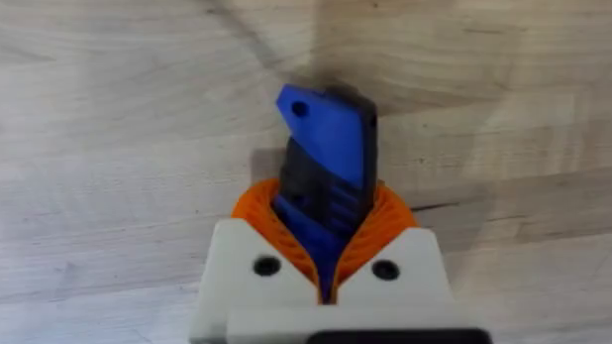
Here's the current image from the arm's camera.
need distance point (559,123) to the blue handle at (325,160)
Use millimetres. Roughly is fine.
=> 123mm
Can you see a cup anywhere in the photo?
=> No, there isn't one.
Is distance camera to point (483,223) smaller than 430mm? (yes/no)
=> yes
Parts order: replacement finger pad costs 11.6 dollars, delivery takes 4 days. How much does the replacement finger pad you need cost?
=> 11.6 dollars
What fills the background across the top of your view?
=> It is a light wooden surface.
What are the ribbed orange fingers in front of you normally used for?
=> Gripping objects
Where along the depth axis is the blue handle at (325,160), counting from the camera? Use millimetres. Roughly is fine.
=> Estimated at 166mm.
